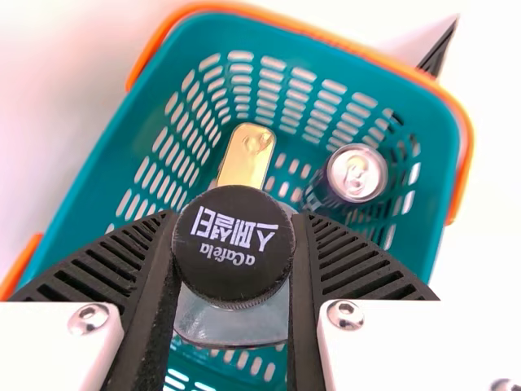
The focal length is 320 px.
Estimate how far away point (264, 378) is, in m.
0.382
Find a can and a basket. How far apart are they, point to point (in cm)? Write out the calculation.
Can: at (352, 178), depth ~ 28.8 cm
Basket: at (234, 64), depth ~ 33.7 cm
Offset in the image plane ~ 16.6 cm
Depth offset = 33.7 - 28.8 = 4.9 cm
Distance = sqrt(offset in the image plane**2 + depth offset**2) = sqrt(16.6**2 + 4.9**2) = 17.3 cm
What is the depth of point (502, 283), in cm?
28.7
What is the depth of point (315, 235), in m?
0.108
